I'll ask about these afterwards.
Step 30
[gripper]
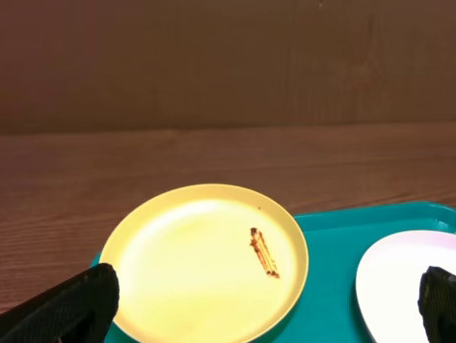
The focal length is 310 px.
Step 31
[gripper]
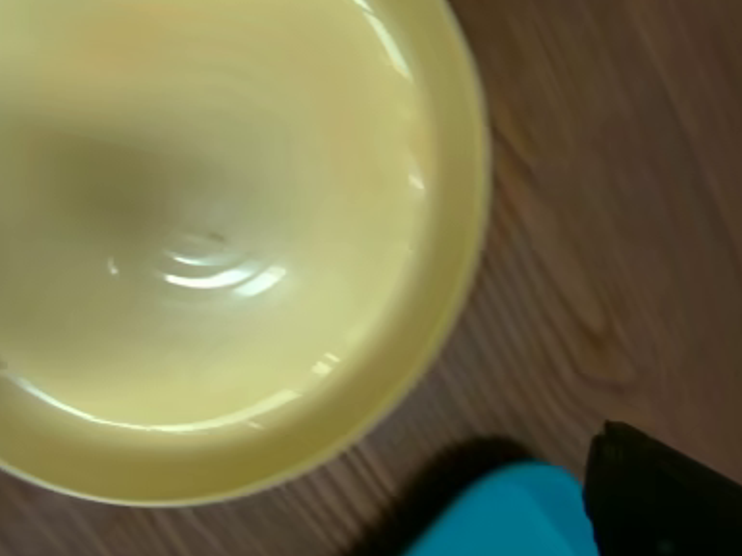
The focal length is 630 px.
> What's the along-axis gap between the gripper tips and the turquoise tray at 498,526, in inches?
4.5
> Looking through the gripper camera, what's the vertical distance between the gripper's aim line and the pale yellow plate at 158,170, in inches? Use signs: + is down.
-0.1
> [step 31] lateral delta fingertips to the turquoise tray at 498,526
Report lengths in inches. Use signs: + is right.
3.6
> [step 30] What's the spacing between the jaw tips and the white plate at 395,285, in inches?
9.5
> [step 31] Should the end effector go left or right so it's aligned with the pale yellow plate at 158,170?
left
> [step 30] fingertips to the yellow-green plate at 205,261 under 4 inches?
No
